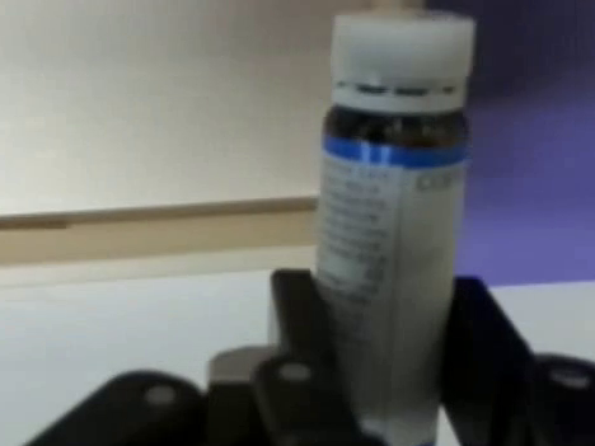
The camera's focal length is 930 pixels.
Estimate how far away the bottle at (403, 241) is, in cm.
15.5
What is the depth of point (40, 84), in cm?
24.3
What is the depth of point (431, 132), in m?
0.149
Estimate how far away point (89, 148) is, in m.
0.251
